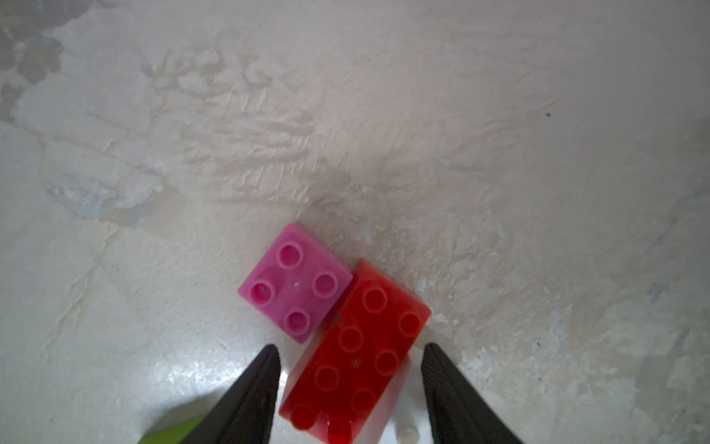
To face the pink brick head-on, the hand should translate two centimetres left and three centimetres up.
